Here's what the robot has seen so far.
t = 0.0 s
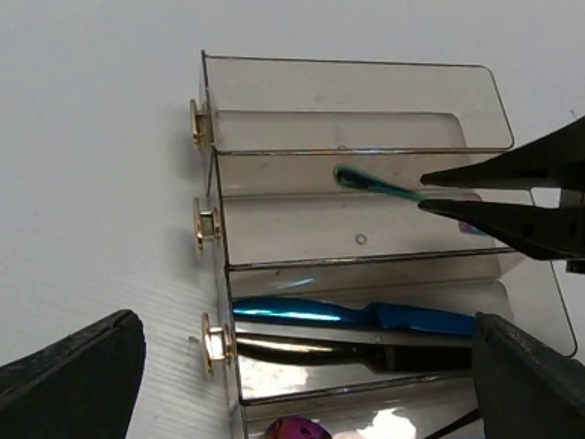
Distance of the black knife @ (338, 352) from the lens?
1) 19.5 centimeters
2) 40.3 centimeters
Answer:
2)
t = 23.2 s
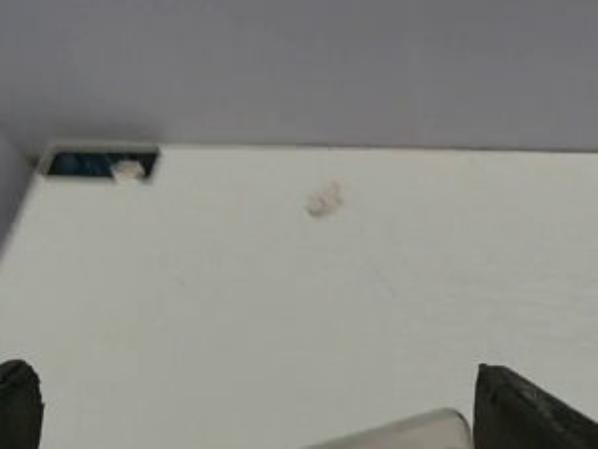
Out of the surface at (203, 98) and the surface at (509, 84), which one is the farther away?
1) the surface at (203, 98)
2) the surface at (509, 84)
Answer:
1)
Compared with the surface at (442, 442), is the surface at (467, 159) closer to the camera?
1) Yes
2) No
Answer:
2)
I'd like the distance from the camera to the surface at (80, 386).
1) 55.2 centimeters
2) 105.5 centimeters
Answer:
1)
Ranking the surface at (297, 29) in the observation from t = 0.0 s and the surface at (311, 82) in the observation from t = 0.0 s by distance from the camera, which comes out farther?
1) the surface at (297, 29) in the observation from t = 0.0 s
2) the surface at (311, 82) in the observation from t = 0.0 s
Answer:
1)
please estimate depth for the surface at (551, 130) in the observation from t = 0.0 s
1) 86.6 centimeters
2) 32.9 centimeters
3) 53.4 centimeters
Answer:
3)
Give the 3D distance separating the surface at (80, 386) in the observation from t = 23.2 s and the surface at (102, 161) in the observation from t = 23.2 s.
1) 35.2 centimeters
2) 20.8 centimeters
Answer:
2)
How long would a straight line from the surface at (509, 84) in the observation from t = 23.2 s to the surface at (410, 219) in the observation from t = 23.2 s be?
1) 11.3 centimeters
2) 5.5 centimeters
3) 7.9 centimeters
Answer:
1)
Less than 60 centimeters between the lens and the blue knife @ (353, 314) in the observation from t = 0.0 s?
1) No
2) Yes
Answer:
2)
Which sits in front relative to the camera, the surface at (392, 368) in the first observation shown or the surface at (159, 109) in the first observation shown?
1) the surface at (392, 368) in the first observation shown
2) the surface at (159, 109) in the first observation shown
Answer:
1)
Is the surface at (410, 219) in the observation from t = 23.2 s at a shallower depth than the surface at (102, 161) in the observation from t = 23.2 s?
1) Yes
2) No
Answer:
1)
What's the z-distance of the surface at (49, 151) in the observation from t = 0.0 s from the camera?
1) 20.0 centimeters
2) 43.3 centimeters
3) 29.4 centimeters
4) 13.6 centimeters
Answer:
2)
